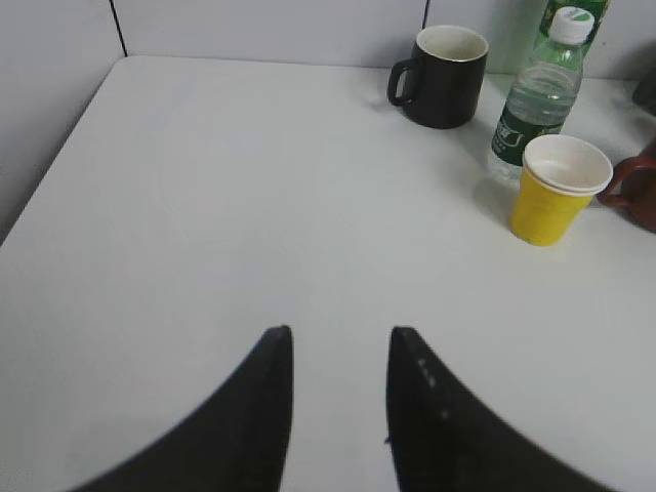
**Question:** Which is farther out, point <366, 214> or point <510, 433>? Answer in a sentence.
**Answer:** Between point <366, 214> and point <510, 433>, the more distant from the lens is point <366, 214>.

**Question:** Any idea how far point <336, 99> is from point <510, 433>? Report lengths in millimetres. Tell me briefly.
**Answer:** distance from point <336, 99> to point <510, 433> is roughly 585 mm

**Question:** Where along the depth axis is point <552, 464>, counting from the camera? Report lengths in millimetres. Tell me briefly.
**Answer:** The depth at point <552, 464> is 67 mm.

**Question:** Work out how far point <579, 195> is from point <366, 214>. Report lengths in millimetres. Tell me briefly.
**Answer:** The distance from point <579, 195> to point <366, 214> is 185 mm.

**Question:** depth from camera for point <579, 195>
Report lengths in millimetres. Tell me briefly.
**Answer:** Point <579, 195> is at a depth of 417 mm.

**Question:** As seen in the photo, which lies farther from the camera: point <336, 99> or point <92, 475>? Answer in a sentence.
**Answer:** Between point <336, 99> and point <92, 475>, the greater distance from the camera belongs to point <336, 99>.

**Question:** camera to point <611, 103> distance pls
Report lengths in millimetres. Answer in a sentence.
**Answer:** Seen from the camera, point <611, 103> lies at a depth of 655 mm.

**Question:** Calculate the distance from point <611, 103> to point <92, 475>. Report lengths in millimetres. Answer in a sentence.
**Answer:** A string stretched from point <611, 103> to point <92, 475> would measure 690 mm.

